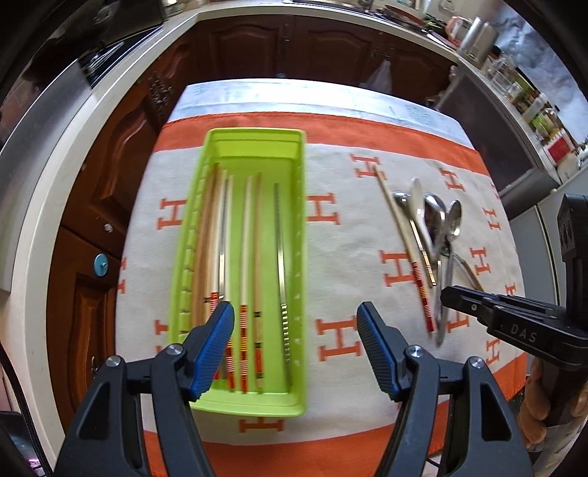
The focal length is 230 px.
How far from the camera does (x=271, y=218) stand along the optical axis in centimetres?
25.7

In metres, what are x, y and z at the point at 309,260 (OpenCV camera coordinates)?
(0.019, 0.013, 0.246)

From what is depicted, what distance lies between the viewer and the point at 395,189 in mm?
294

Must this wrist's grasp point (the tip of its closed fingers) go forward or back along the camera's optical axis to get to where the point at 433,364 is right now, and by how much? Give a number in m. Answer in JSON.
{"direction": "back", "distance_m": 0.066}

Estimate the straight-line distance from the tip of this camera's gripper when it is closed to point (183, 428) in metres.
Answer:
0.095

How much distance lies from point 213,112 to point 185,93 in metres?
0.117

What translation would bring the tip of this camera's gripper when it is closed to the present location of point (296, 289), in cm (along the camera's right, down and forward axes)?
(0.4, 0.3, 8.1)

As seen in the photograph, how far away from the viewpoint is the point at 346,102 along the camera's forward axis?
360 mm

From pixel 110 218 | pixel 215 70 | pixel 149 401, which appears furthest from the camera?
pixel 215 70

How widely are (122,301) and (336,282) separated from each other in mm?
252

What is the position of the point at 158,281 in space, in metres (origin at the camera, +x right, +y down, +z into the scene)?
(-0.151, 0.036, 0.221)

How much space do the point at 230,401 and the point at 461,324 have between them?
30.1 cm

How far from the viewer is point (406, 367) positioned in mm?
70

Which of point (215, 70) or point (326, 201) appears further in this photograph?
point (215, 70)

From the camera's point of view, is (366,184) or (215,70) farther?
(215,70)

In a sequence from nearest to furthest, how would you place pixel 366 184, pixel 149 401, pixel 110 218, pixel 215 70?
pixel 149 401
pixel 366 184
pixel 110 218
pixel 215 70

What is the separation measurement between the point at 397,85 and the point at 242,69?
687 mm

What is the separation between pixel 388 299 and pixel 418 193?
155mm

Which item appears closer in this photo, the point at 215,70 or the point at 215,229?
the point at 215,229

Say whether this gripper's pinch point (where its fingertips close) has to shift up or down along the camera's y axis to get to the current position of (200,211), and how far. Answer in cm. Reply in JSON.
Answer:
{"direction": "up", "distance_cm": 7.6}

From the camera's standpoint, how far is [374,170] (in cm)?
29.9

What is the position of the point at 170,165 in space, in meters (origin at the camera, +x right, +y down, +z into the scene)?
(-0.173, -0.119, 0.271)

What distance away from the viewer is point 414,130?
34.8 cm

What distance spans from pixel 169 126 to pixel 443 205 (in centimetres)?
44.9

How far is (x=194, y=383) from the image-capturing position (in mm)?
64

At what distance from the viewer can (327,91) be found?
1.208 feet

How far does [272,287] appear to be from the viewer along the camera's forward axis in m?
0.232
